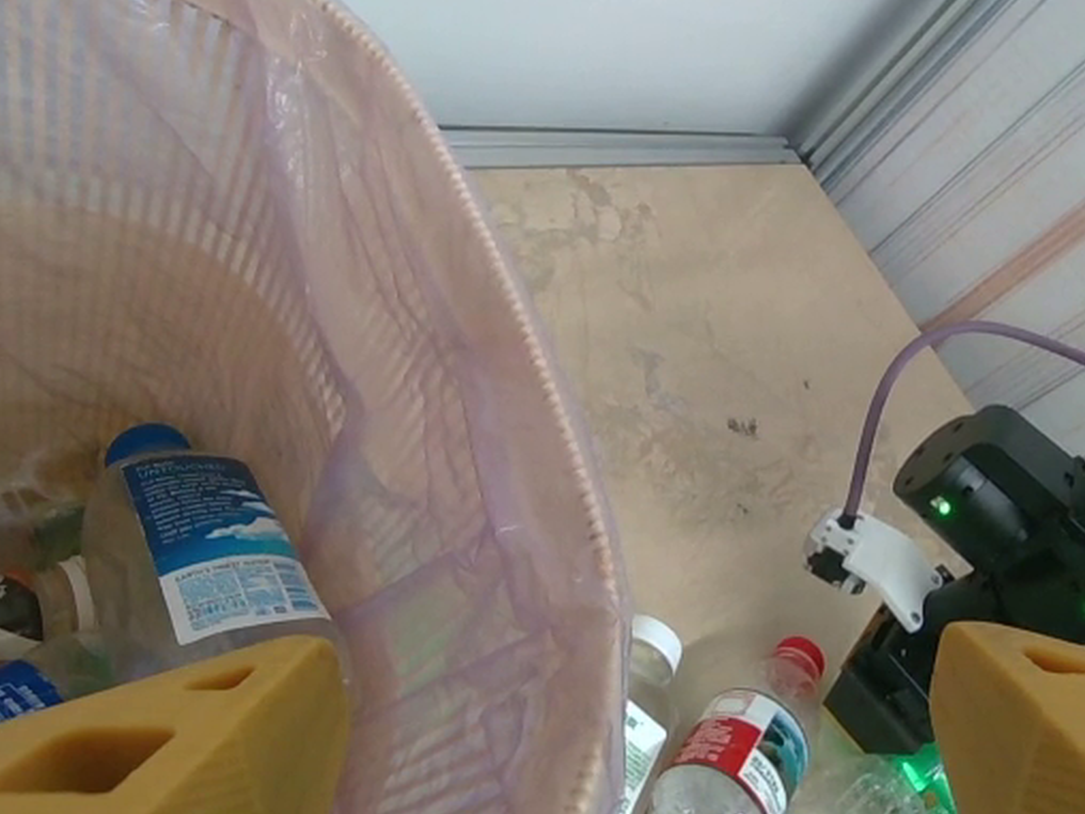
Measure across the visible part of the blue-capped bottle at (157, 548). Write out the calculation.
Real size ≈ 6.5 cm
Endpoints: (87, 563), (279, 522)
Size in the image = √((279 − 87)² + (563 − 522)²) = 196 px
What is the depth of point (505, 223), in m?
0.646
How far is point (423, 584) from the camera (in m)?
0.211
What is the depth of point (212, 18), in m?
0.204
